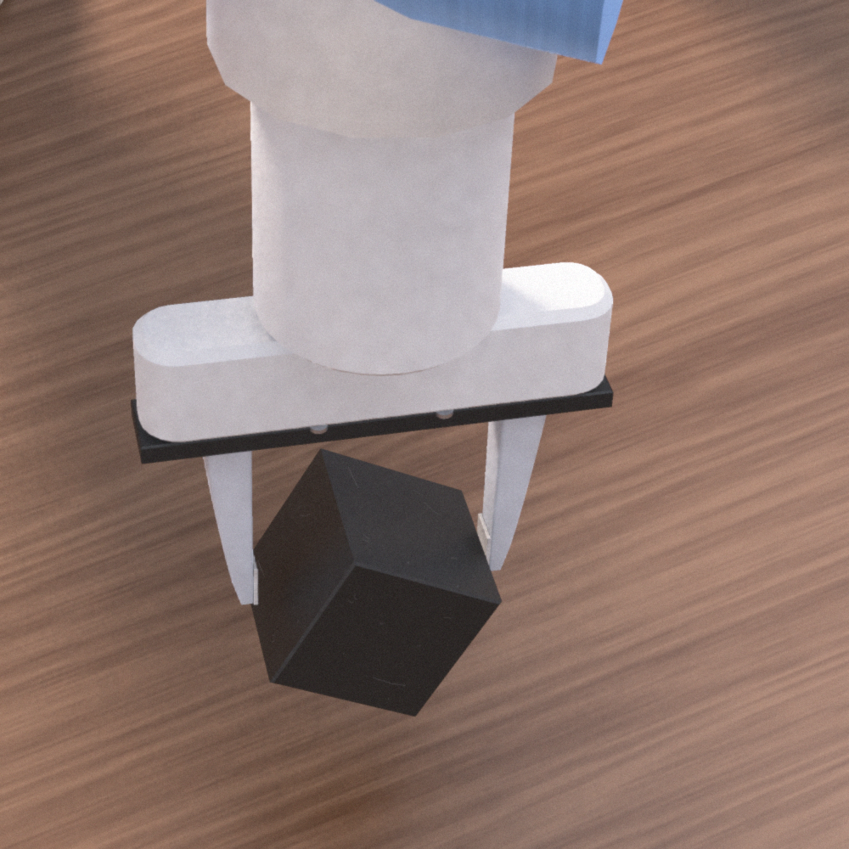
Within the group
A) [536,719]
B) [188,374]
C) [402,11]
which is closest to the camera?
[402,11]

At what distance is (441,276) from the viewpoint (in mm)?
534

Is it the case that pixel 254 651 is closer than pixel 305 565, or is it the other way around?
pixel 305 565

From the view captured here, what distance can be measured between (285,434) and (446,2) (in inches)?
6.11

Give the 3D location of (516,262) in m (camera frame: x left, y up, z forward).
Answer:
(-0.034, 0.060, 0.818)

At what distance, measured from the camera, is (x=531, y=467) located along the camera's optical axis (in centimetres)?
61.6

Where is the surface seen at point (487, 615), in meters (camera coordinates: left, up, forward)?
(-0.018, -0.053, 0.624)

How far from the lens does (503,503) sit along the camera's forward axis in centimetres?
62.3

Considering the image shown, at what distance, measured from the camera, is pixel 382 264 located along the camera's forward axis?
52.7cm

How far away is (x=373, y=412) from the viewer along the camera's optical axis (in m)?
0.58

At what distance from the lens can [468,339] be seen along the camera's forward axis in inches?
21.82

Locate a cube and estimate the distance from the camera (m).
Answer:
(369, 585), 0.605 m

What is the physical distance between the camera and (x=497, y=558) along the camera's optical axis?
0.64 meters

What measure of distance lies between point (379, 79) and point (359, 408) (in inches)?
4.71

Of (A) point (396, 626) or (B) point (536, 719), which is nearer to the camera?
(A) point (396, 626)

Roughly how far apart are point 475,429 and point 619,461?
0.169ft

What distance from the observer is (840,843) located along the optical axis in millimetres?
715

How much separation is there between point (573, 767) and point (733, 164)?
0.825 ft
